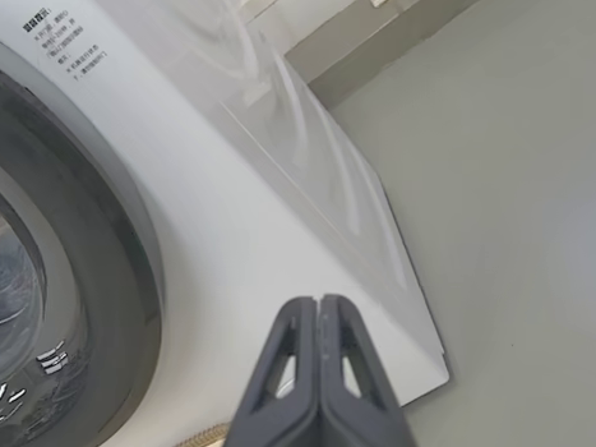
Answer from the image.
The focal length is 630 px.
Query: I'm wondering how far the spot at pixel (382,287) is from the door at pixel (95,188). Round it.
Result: 11 inches
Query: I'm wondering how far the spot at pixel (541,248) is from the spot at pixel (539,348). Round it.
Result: 5 inches
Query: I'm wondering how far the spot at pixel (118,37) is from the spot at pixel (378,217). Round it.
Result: 15 inches
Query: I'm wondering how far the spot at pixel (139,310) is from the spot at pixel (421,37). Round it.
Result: 34 inches
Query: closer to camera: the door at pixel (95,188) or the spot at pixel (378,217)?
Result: the door at pixel (95,188)
